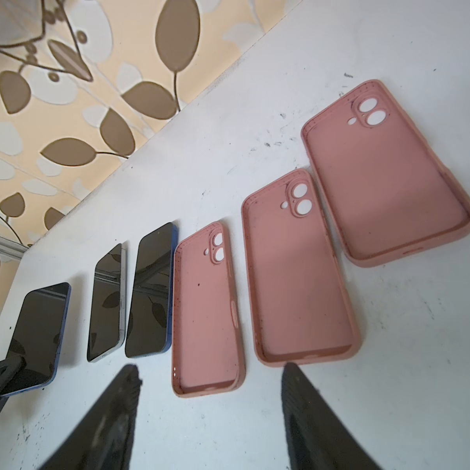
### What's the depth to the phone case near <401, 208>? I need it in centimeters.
It's about 18.1 cm away.

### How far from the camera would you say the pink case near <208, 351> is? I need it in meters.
Approximately 0.238 m.

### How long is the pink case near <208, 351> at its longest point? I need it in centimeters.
It's 15.5 cm long.

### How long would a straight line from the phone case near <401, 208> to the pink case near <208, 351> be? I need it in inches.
Somewhere around 7.3 in.

